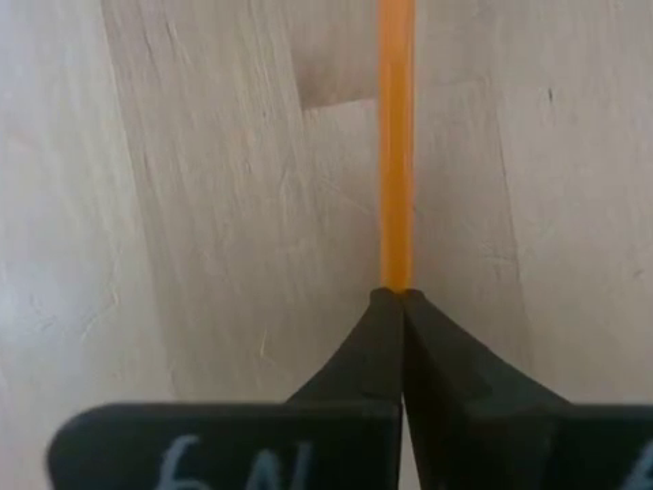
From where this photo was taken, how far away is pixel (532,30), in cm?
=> 8.3 centimeters
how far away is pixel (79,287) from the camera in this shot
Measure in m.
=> 0.105 meters
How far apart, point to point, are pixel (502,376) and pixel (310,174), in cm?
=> 5.3 centimeters
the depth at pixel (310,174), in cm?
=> 9.1 centimeters
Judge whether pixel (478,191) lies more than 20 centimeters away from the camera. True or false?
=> false
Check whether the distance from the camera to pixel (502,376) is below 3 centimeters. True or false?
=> false
